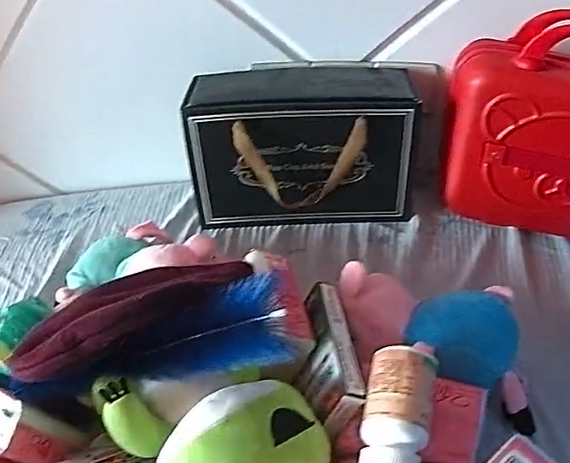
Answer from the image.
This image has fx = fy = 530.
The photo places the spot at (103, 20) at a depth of 68.5cm.
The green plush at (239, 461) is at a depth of 35.3cm.
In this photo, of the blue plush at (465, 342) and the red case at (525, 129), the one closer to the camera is the blue plush.
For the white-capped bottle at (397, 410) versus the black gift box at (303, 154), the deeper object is the black gift box.
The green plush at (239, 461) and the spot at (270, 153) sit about 39.2cm from each other.
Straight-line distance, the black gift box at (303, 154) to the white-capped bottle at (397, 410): 36.3cm.
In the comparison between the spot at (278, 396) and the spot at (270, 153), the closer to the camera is the spot at (278, 396).
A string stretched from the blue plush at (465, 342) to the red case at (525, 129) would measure 28.9cm.
